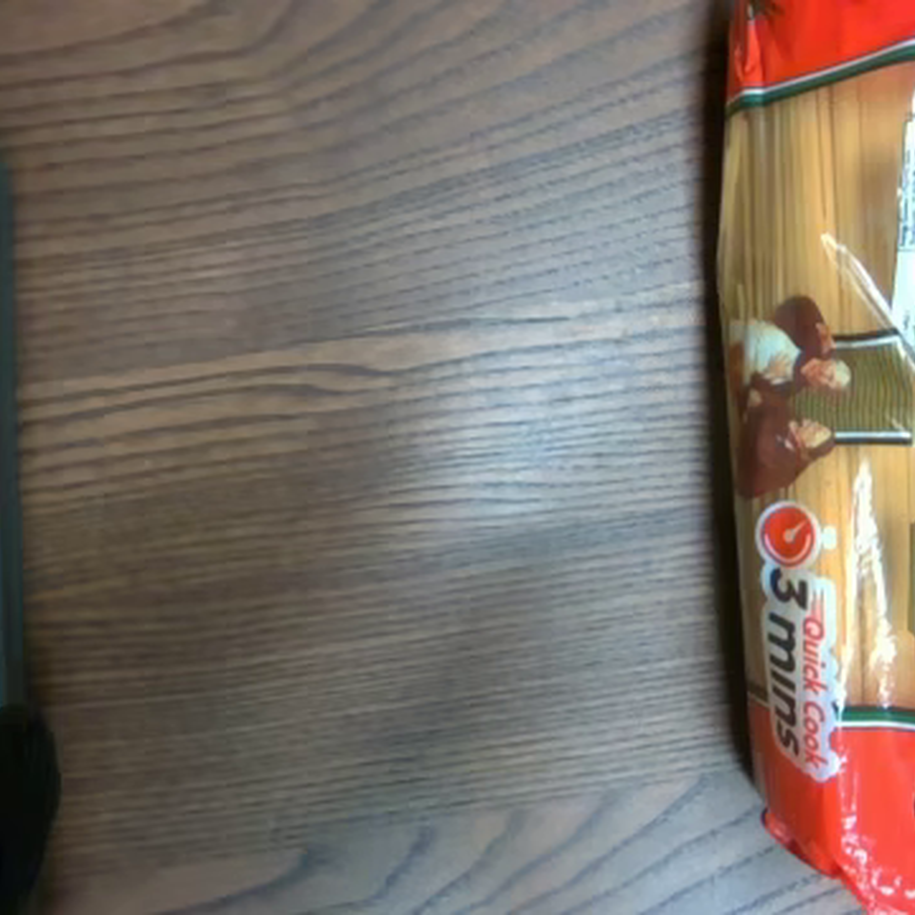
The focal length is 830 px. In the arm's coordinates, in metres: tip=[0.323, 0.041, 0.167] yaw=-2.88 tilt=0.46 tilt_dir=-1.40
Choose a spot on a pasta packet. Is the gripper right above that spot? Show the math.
Pasta packet: pixel (857, 405)
Going straight down, the gripper lands at: (444, 566)
Offset right in the image ≈ 0.111 m
Offset up in the image ≈ 0.051 m
Image right, in the arm's axes = (cos(yaw), sin(yaw)) = (cos(-2.88), sin(-2.88)) = (-0.966, -0.259)
Image up, in the arm's axes = (-sin(yaw), cos(yaw)) = (0.259, -0.966)
Move = offset right · image right + offset up · image up = 0.111 · (-0.966, -0.259) + 0.051 · (0.259, -0.966) = (-0.094, -0.078) m
Target = tip + move = (0.323, 0.041) + (-0.094, -0.078) = (0.229, -0.037) m
Length of the move = √((-0.094)² + (-0.078)²) = 0.122 m
Lined up (within 0.02 m)? 0.122 ≥ 0.02, so no
